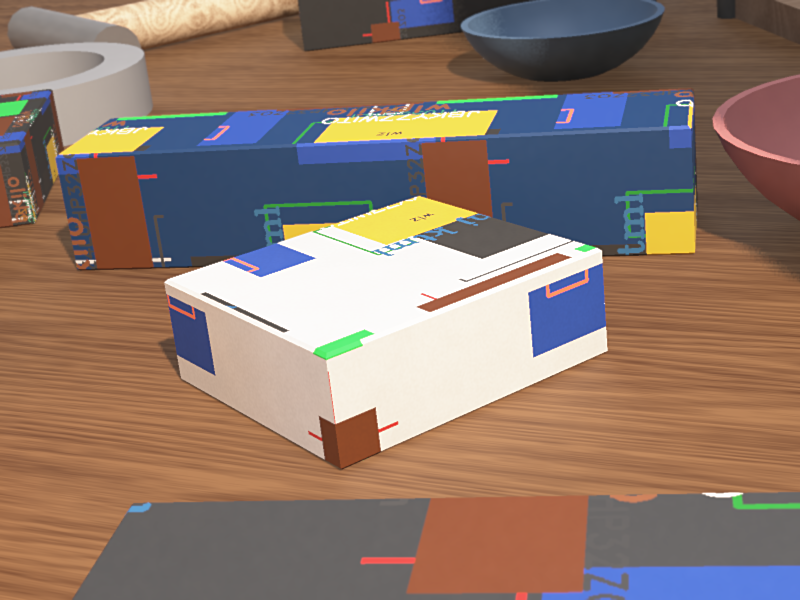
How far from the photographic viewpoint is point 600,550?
208 millimetres

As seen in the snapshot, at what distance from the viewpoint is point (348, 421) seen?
1.010 feet

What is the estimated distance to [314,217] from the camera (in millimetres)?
428

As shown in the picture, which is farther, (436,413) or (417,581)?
(436,413)

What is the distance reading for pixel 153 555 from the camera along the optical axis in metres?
0.219

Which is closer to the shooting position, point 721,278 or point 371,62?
point 721,278

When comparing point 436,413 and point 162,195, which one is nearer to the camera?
point 436,413

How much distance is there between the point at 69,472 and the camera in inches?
12.72

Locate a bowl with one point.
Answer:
(566, 49)

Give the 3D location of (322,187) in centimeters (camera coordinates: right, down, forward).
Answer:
(-2.3, -3.3, 42.4)

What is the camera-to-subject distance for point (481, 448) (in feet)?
1.028

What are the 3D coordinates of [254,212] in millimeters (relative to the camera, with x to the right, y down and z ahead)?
(-43, -26, 431)

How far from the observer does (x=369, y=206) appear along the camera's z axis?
1.387ft

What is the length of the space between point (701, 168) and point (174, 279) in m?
0.207

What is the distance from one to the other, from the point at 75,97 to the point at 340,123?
203 mm

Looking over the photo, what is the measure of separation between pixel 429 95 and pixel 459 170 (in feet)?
0.697

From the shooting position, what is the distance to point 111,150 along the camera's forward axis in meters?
0.436
